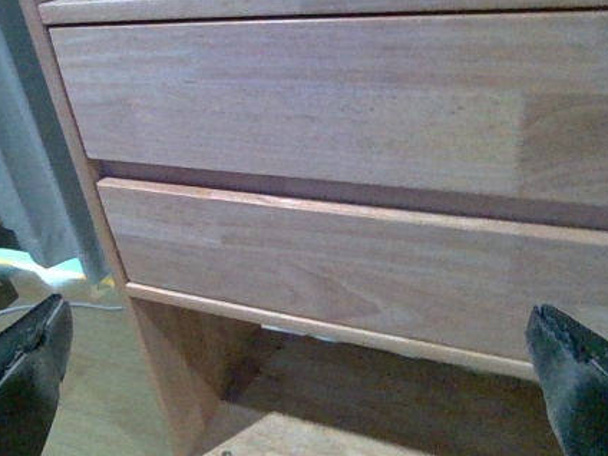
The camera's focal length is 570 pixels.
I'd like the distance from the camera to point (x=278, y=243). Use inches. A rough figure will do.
about 21 in
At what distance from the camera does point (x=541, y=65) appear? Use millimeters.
about 363 mm
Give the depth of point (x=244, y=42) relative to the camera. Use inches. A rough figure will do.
about 16 in
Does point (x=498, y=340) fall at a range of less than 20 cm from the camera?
no
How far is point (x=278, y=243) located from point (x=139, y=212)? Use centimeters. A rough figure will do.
about 15 cm
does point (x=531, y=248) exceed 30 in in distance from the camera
no
